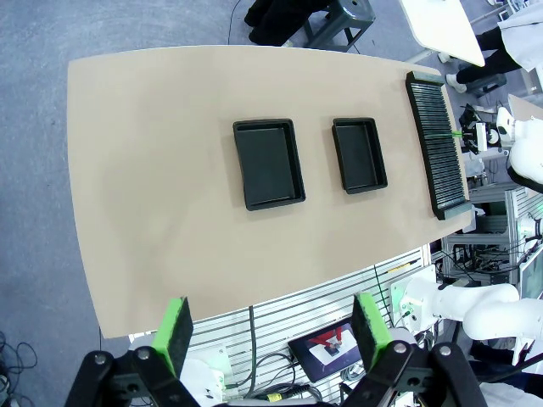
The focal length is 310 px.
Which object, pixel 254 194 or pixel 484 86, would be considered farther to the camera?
pixel 484 86

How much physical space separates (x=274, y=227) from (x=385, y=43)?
212.6 centimetres

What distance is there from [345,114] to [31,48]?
1649 millimetres

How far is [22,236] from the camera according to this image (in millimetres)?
1110

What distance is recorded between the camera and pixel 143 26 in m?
1.362

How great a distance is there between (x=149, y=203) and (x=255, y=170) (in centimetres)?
23.6

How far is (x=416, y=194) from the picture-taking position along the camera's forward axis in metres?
0.855

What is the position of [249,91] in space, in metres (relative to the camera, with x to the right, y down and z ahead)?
(-0.052, -0.263, 0.663)

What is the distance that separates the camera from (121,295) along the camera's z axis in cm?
54.0

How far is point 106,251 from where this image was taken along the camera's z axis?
534 mm

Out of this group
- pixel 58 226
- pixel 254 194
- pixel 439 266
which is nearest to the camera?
pixel 254 194

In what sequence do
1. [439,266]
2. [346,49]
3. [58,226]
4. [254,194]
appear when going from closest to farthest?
[254,194] → [58,226] → [346,49] → [439,266]

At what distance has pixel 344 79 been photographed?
2.530 feet

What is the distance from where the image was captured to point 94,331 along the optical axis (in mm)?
1232

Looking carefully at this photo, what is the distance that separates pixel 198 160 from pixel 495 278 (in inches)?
84.42

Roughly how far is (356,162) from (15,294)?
5.290 ft

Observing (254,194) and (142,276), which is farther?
(254,194)

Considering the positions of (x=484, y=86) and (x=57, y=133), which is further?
(x=484, y=86)

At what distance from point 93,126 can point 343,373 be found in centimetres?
98.9

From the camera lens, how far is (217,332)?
0.737 meters

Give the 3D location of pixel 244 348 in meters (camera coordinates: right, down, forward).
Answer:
(-0.074, 0.384, 0.769)

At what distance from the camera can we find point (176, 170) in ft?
1.952

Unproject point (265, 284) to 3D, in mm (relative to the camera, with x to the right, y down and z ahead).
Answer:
(-15, 170, 657)
